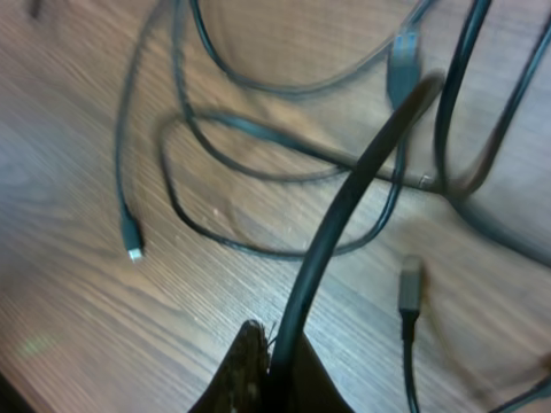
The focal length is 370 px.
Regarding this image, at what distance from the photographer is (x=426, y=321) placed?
0.665 ft

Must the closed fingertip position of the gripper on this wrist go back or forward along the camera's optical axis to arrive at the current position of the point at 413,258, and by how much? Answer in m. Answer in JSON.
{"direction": "forward", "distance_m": 0.107}

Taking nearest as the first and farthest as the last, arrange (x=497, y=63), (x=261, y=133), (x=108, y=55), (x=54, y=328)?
1. (x=497, y=63)
2. (x=261, y=133)
3. (x=108, y=55)
4. (x=54, y=328)

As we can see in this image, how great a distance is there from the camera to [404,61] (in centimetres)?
19.0

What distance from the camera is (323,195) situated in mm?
219

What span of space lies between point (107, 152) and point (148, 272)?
0.097 m

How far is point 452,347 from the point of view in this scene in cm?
19.9

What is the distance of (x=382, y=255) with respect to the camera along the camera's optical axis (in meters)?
0.209

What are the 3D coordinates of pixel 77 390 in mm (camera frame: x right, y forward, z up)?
(-176, 332, -164)

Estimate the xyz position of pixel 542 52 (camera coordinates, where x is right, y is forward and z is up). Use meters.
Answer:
(0.124, 0.169, 0.071)

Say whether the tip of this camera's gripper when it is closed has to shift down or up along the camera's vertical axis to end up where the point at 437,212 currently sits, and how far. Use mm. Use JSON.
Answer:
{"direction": "up", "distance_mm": 31}

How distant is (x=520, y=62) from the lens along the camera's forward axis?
172 mm

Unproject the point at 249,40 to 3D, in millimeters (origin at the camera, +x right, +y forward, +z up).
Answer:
(-16, 227, 102)

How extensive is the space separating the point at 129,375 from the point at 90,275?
8.7 centimetres

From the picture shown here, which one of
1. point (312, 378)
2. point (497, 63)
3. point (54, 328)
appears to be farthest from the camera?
point (54, 328)

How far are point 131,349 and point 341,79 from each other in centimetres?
25.6

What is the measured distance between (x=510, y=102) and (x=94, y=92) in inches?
10.85

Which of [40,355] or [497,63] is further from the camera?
[40,355]

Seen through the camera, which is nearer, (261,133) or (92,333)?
(261,133)

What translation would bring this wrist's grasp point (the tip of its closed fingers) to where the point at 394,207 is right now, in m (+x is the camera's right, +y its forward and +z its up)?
(0.064, 0.108, 0.034)

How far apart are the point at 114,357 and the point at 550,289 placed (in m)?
0.308

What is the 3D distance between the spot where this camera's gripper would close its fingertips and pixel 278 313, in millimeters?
149

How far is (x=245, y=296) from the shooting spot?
0.249m

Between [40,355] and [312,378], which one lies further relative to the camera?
[40,355]

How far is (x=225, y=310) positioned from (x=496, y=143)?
19.1cm

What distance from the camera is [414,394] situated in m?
0.208

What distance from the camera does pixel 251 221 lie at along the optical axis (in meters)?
0.241
